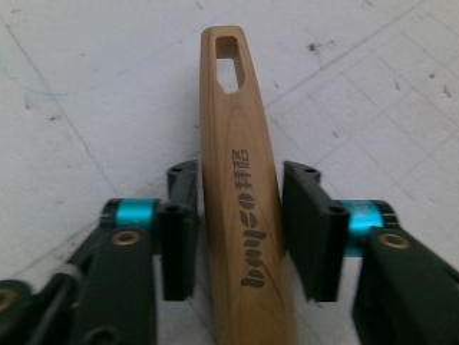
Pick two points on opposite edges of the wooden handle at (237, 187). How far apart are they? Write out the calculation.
Real size: about 1.9 cm
Endpoints: (204, 191), (275, 183)
Size in pixels = sqrt((275 - 204)^2 + (191 - 183)^2) = 71 px
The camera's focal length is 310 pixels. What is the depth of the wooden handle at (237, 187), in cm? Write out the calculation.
Depth = focal length * real size / size in pixels = 310 * 1.9 / 71 = 8.3 cm
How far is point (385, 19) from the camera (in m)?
0.15
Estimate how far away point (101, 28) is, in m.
0.15
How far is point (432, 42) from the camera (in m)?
0.14
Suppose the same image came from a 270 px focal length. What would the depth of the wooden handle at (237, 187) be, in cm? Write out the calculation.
Depth = focal length * real size / size in pixels = 270 * 1.9 / 71 = 7.2 cm
